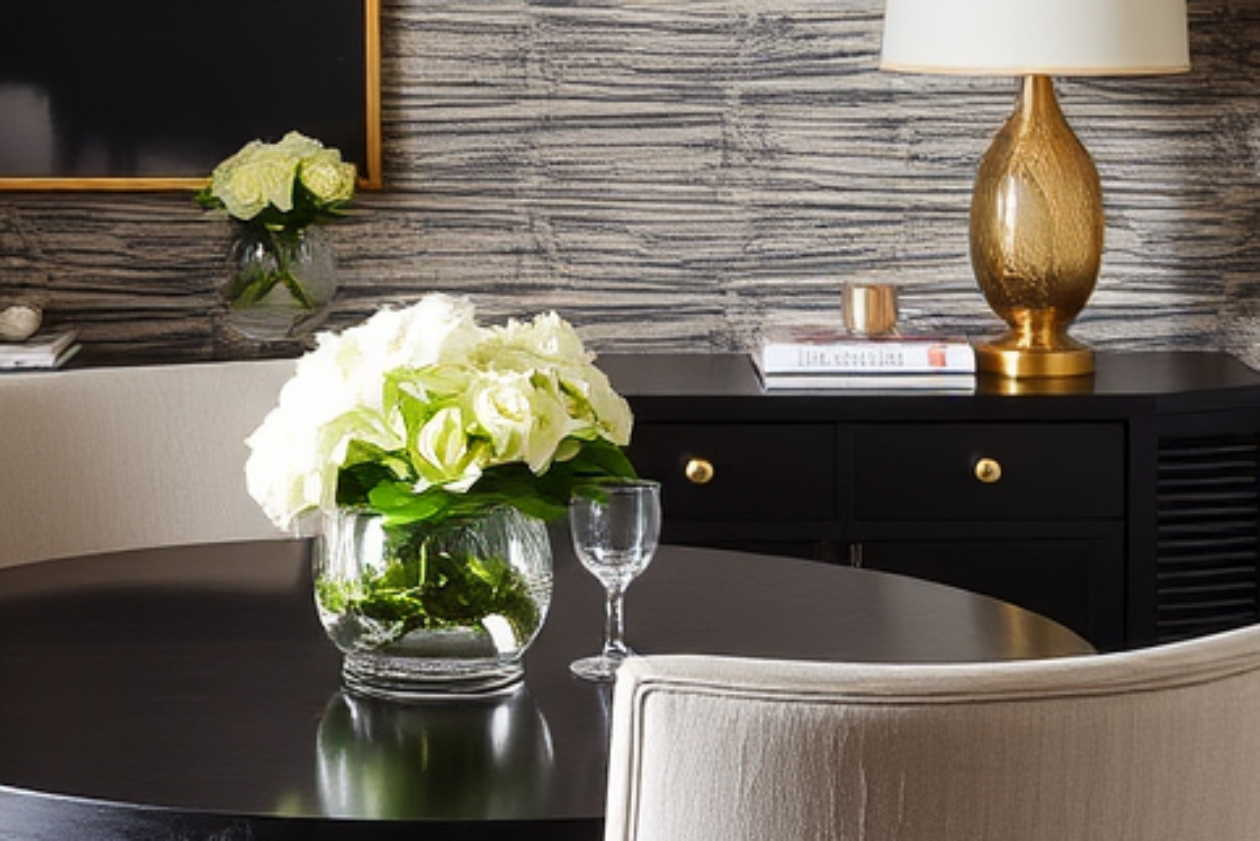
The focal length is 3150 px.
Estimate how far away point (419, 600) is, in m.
2.480
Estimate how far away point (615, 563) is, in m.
2.445
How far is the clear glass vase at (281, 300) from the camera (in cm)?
415.6
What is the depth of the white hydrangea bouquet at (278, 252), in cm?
411.7
